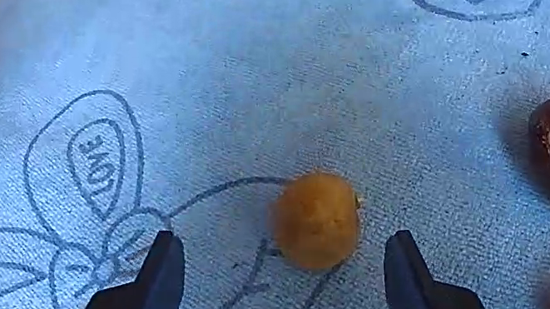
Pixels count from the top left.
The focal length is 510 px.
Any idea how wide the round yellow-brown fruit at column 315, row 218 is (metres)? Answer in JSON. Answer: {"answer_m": 0.024}
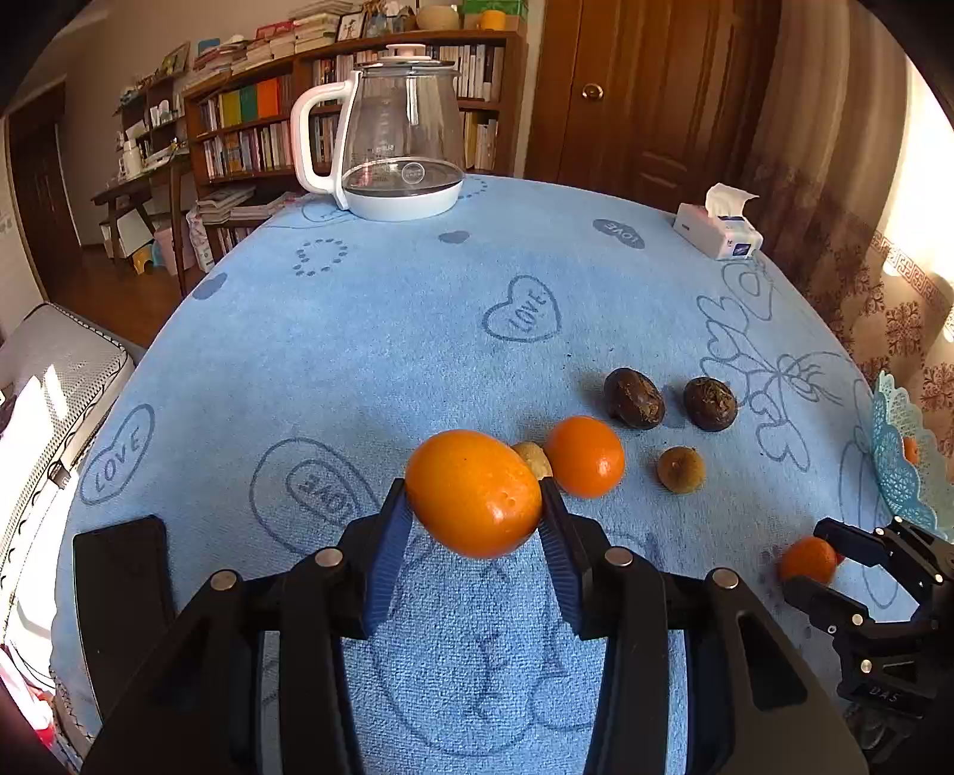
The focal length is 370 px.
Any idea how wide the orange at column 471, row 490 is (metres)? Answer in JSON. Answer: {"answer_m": 0.035}
